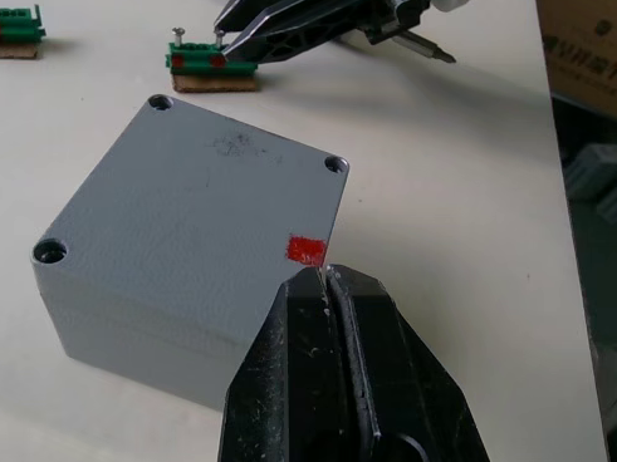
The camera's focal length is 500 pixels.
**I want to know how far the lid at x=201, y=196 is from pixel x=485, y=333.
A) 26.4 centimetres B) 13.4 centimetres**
B

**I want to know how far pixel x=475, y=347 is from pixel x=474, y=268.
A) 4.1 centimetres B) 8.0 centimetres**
A

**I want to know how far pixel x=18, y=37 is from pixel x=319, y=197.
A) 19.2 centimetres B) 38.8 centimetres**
A

